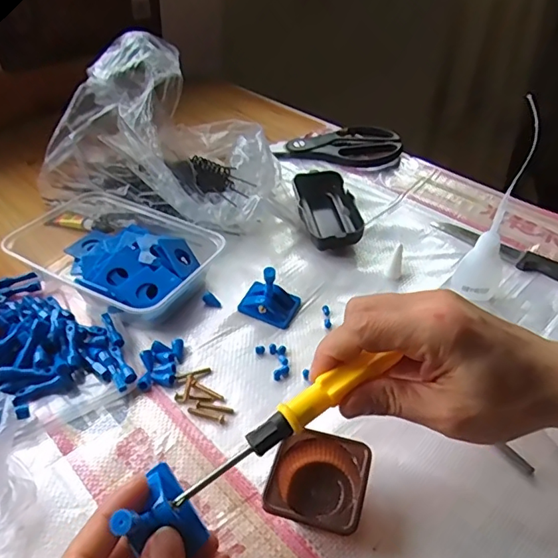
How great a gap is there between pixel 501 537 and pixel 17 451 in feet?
0.99

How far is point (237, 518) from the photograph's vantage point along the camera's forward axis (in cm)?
30.2

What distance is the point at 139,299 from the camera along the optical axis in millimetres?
413

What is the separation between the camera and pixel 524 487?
31.0 cm

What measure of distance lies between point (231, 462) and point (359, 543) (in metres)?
0.09

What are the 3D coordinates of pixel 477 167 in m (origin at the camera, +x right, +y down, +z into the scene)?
(0.618, -0.347, 1.598)

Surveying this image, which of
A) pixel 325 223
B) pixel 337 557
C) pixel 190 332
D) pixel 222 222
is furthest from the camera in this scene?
pixel 325 223

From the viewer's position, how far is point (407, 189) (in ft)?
1.82

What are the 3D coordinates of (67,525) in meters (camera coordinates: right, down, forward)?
(-0.124, 0.144, 0.304)

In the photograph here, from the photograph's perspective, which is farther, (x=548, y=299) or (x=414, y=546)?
(x=548, y=299)

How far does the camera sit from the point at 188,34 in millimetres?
820

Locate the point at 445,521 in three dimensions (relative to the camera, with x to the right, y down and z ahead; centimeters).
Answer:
(9.5, 13.9, 29.5)

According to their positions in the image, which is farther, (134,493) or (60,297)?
(60,297)

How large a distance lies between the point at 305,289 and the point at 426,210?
0.17 m

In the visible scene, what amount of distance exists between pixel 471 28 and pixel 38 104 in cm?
116.6

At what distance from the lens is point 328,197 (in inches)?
21.20

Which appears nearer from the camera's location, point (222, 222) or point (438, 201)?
point (222, 222)

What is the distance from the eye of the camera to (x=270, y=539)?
29.2 cm

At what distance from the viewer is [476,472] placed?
0.32 m

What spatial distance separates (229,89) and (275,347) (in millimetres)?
524

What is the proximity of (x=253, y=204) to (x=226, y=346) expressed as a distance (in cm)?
13.4

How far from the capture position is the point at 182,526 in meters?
0.24

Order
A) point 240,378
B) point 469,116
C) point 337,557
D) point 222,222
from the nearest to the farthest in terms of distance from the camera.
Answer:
point 337,557
point 240,378
point 222,222
point 469,116
